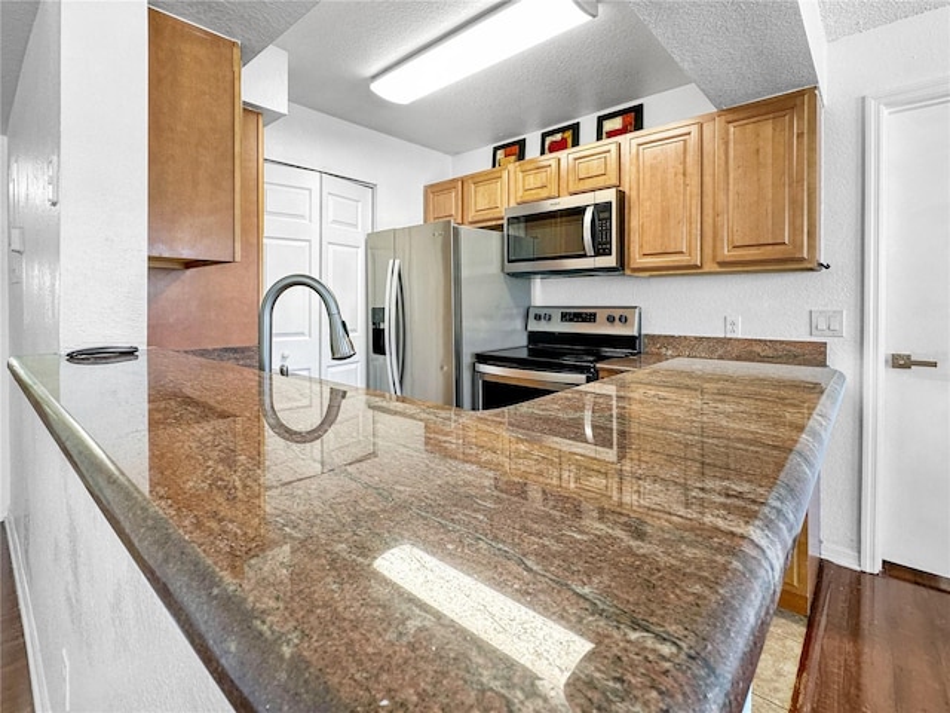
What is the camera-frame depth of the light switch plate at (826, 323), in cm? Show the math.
Edge pixels: (809, 323), (843, 323)
Actual size across the line of sight ~ 16.2 cm
Size in the image = 843 - 809 = 34 px
Focal length ~ 500 px
Depth = focal length * actual size / size in the image = 500 * 16.2 / 34 = 238.2 cm
